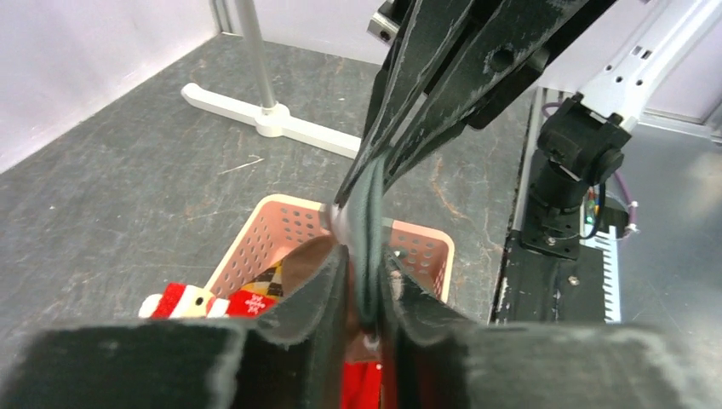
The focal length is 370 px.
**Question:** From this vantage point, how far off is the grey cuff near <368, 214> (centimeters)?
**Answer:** 13.2

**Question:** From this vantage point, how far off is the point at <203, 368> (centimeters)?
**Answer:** 3.1

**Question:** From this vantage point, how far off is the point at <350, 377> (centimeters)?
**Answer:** 26.9

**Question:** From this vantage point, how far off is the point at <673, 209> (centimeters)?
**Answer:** 51.4

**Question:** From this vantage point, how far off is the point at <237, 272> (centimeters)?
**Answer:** 36.7

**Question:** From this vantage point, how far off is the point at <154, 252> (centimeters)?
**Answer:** 45.1

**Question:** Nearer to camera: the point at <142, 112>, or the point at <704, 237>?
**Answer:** point at <704, 237>

